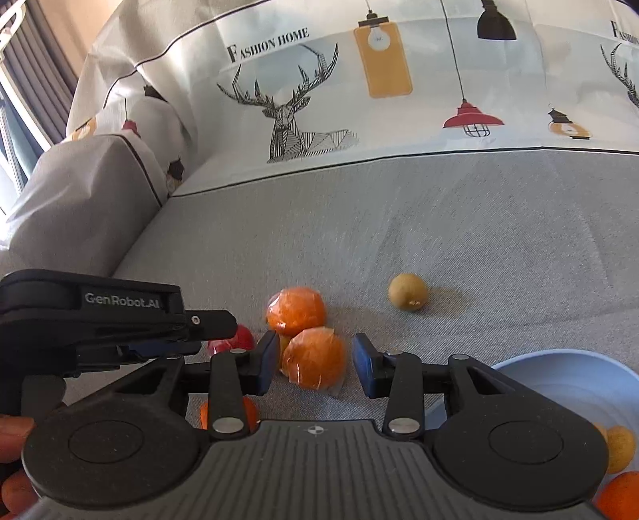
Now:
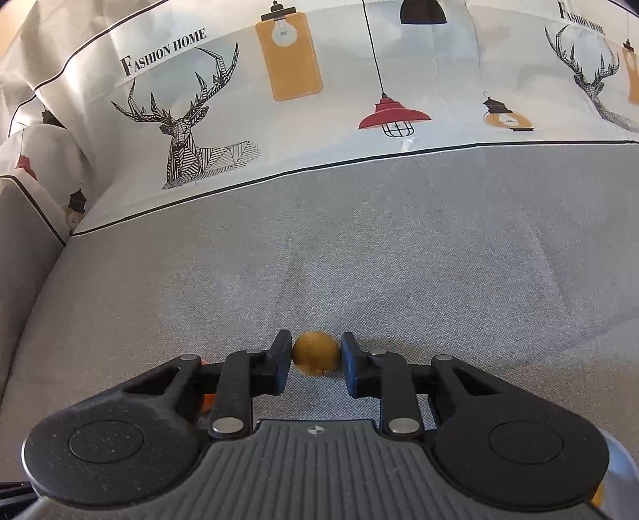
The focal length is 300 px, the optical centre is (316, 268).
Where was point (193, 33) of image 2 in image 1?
[296, 31]
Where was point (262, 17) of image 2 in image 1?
[360, 23]
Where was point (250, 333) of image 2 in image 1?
[353, 276]
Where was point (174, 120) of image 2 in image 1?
[277, 106]
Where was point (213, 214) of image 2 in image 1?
[319, 185]
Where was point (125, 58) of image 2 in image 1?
[231, 46]
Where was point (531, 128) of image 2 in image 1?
[588, 137]
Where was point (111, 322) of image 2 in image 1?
[216, 266]
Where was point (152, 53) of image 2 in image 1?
[257, 44]
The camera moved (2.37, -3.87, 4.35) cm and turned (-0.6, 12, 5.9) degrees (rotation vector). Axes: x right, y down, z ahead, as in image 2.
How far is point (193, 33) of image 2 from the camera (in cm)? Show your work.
Same point in image 1: (296, 31)
Lens distortion: too large to triangulate
Estimated depth ~ 26.1 cm
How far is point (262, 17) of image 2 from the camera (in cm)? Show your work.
Same point in image 1: (360, 23)
Lens distortion: too large to triangulate
Estimated depth ~ 25.4 cm
